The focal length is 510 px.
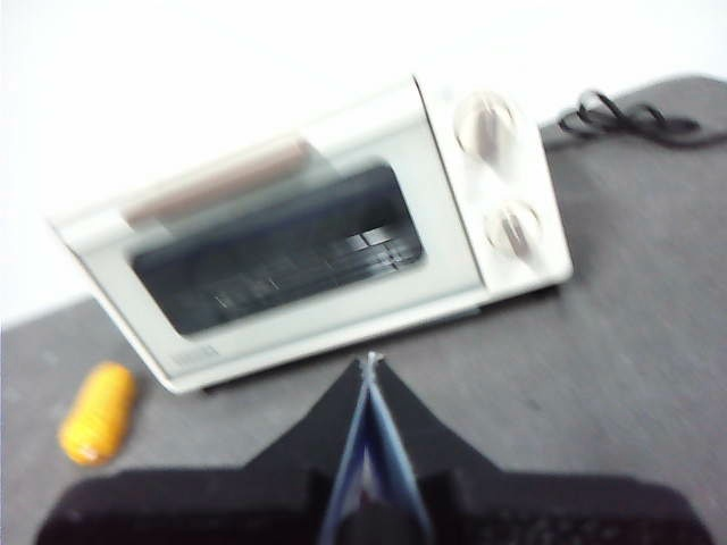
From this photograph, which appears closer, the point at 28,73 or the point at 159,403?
the point at 159,403

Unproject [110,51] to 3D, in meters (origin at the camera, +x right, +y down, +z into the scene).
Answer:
(-0.363, -0.304, 0.713)

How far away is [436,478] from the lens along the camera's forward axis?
0.07m

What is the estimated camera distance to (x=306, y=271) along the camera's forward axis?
39.5cm

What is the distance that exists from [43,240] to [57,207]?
21.76 inches

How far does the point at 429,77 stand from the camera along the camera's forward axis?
317mm

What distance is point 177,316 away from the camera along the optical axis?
0.42 m

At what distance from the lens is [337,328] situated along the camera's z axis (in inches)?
16.51

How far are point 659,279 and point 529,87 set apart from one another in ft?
1.50

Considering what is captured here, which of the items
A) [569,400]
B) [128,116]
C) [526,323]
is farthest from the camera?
[128,116]

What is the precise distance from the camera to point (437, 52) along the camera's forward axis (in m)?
0.72

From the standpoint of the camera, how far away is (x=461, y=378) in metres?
0.37

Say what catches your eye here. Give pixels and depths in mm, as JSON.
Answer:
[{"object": "oven", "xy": [319, 256], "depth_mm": 387}]

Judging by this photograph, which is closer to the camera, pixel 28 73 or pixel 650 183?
pixel 650 183

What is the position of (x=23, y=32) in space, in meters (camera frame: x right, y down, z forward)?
(-0.478, -0.327, 0.698)

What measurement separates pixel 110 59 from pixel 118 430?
1.737ft

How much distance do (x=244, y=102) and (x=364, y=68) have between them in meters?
0.18

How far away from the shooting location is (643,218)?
1.512 feet
